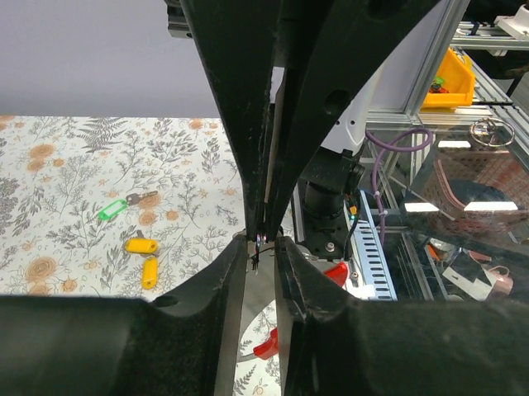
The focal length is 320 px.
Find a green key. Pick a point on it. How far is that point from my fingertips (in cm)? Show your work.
Where the fingertips would meet: at (258, 242), depth ≈ 14.9 cm
Green key: at (118, 205), depth ≈ 53.5 cm
Ahead = object depth - fingertip depth = 53.5 - 14.9 = 38.6 cm
Right of the fingertips ≈ -24.4 cm
Down from the fingertips ≈ -1.3 cm
Total distance = sqrt(ahead^2 + right^2 + down^2) = sqrt(38.6^2 + (-24.4)^2 + (-1.3)^2) = 45.7 cm
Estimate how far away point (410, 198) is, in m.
0.576
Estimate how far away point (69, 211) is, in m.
0.523
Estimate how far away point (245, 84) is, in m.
0.082
